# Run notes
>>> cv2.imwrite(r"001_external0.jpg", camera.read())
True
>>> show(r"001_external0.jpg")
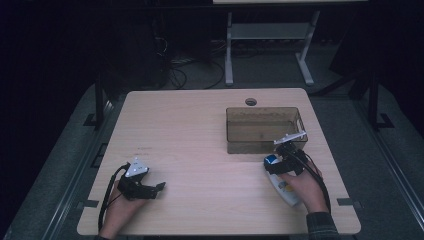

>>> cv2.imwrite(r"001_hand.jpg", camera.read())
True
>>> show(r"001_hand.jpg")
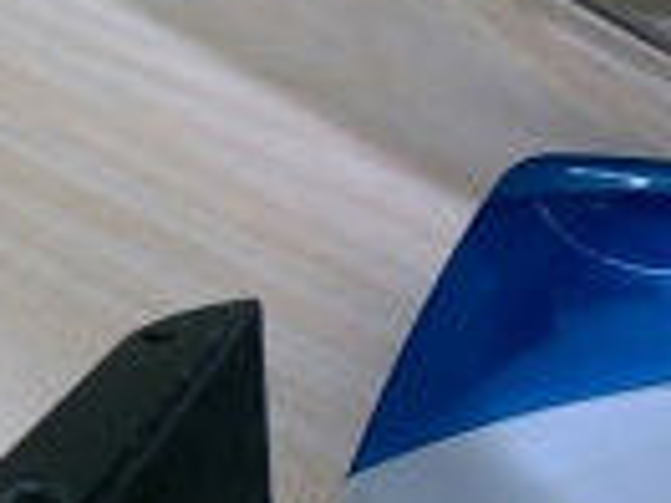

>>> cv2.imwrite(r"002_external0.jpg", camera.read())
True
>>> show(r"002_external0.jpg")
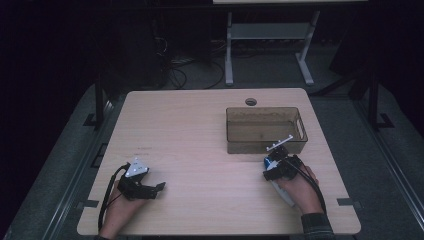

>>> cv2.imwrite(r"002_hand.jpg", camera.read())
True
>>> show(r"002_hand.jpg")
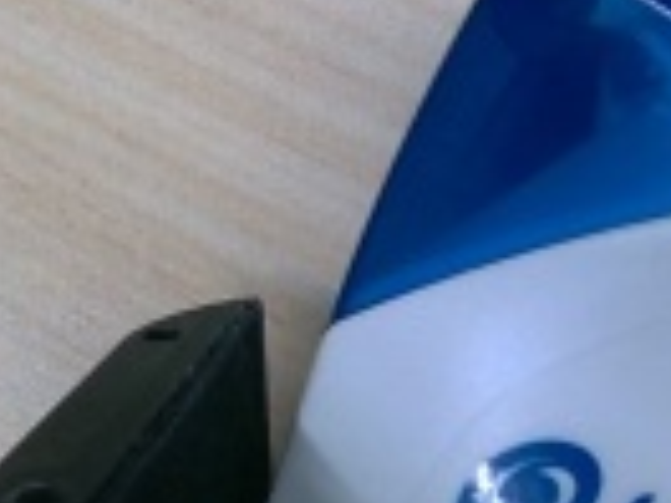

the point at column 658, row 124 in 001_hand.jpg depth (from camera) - 14.7 cm
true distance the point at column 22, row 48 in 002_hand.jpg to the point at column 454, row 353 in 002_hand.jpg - 6.9 cm
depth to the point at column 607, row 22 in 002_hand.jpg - 6.8 cm
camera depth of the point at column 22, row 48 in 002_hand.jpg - 11.8 cm
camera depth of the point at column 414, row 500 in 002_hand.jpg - 6.6 cm
